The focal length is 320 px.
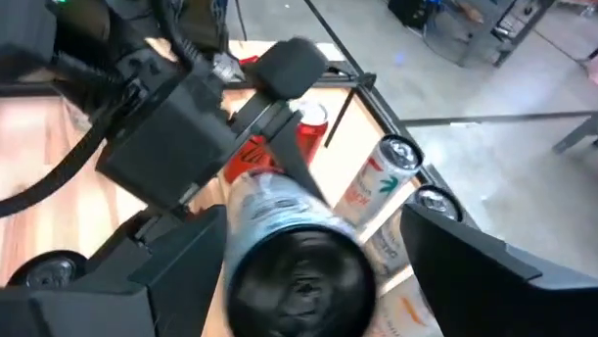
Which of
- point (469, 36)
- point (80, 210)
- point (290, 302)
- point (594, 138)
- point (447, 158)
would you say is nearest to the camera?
point (290, 302)

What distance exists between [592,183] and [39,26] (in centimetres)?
325.1

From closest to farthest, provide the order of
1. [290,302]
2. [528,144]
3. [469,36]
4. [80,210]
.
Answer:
[290,302], [80,210], [528,144], [469,36]

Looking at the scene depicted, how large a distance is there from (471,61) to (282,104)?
3.728 meters

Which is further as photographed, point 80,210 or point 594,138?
point 594,138

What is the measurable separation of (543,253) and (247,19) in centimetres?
257.5

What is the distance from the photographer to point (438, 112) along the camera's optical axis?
8.184 ft

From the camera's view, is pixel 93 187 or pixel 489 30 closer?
pixel 93 187

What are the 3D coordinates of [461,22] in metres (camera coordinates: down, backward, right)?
(-1.542, -3.347, 1.711)

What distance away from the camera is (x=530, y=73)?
137.29 inches

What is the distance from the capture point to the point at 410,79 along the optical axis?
2709 millimetres

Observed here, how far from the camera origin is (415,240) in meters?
0.099

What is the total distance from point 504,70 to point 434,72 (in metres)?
1.047

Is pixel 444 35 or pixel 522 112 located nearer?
pixel 522 112

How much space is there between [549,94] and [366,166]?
151.87 inches

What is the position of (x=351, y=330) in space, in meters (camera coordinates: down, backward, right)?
(0.061, -0.119, 0.020)

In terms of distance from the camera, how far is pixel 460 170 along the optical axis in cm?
209.7

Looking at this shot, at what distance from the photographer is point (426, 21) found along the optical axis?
11.381 ft

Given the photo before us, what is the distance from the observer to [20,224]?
38.9cm

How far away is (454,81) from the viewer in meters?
2.900

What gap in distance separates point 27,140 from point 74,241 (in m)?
0.195

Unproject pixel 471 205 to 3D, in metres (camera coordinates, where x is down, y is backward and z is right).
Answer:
(0.219, -1.916, 1.030)

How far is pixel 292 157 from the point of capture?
0.644 feet
